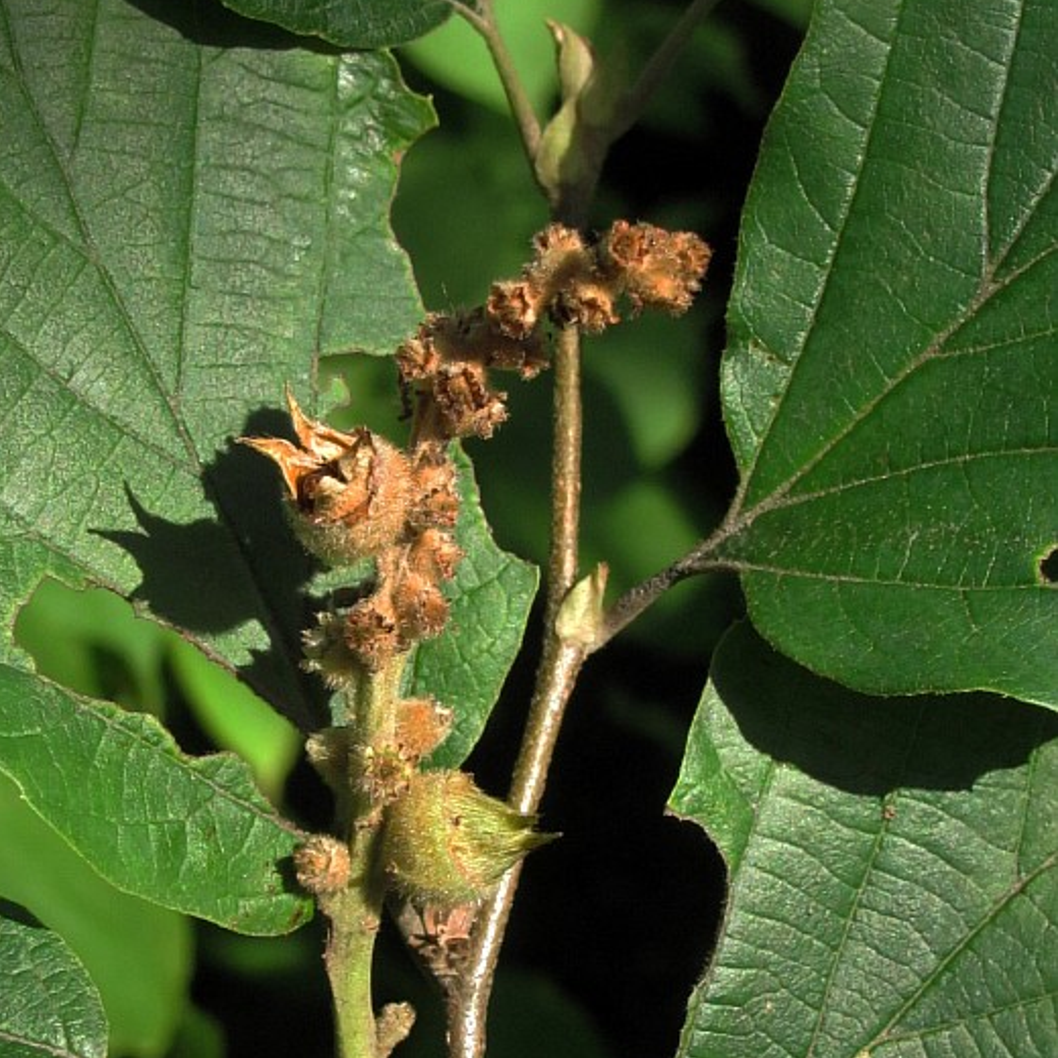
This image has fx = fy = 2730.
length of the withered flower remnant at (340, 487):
0.5 inches
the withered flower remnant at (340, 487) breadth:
0.4 inches
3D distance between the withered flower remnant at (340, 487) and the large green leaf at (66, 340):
1.5 inches
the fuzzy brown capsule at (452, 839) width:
0.4 inches
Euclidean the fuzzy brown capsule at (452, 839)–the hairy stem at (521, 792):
0.8 inches
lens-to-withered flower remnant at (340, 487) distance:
7.7 inches
